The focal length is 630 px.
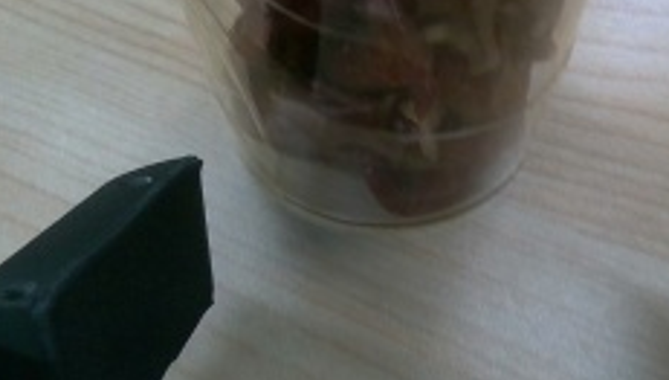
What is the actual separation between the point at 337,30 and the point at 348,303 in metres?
0.05

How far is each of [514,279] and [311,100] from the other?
51mm

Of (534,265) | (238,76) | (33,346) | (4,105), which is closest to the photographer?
(33,346)

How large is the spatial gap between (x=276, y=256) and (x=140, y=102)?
0.05 meters

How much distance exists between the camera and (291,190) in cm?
11.4

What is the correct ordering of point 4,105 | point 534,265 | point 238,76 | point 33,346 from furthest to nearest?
1. point 4,105
2. point 534,265
3. point 238,76
4. point 33,346

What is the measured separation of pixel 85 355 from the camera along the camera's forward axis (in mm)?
66

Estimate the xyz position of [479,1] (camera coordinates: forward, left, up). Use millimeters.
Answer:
(69, -17, 22)

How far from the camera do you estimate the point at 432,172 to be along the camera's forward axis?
103 mm

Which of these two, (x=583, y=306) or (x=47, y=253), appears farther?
(x=583, y=306)

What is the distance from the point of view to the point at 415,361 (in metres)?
0.11

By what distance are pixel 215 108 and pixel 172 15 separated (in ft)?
0.10

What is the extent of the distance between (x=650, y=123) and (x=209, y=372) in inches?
3.83

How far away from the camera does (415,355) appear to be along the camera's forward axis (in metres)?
0.11

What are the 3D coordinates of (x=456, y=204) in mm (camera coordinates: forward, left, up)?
(115, -23, -3)

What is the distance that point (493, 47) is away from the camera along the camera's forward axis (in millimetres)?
78

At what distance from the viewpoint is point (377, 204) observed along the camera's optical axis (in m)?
0.11

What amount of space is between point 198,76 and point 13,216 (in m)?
0.04

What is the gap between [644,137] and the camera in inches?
4.82

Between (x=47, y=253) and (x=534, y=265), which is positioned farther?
(x=534, y=265)

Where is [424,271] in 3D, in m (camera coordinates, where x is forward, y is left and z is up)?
(0.113, -0.016, -0.014)

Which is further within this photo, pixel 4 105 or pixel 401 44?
pixel 4 105

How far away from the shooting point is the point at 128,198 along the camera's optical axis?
7.8 cm
